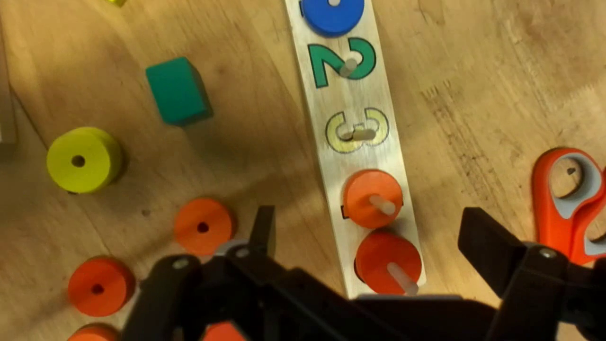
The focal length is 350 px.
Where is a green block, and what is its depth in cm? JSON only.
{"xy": [174, 90], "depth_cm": 19.0}
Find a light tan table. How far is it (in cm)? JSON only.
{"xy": [264, 161], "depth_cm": 23.0}
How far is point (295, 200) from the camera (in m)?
0.233
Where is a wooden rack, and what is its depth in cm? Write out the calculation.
Position in the image: (348, 101)
Edge pixels: (317, 149), (398, 132)
Apparent span = √((398 - 317)² + (149 - 132)²) = 83 px
Physical span ≈ 5.4 cm
Depth = focal length · physical span / apparent span = 350 · 5.4 / 83 = 22.8 cm
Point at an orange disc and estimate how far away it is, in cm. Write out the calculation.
Position in the image: (367, 201)
Edge pixels: (342, 199), (402, 199)
Apparent span = 402 - 342 = 60 px
Physical span ≈ 3.8 cm
Depth = focal length · physical span / apparent span = 350 · 3.8 / 60 = 22.2 cm
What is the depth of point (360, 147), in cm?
22.3
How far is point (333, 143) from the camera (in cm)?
22.1
